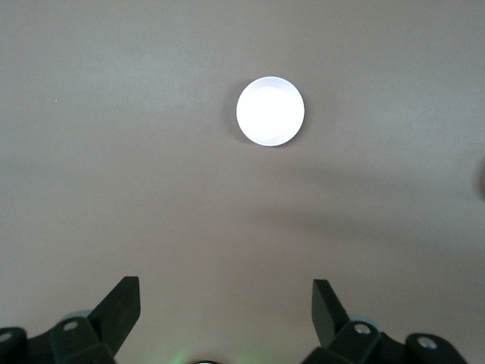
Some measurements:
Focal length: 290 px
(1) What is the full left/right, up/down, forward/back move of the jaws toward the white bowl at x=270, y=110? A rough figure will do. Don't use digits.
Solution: Right: six centimetres, up: seventeen centimetres, forward: forty-one centimetres
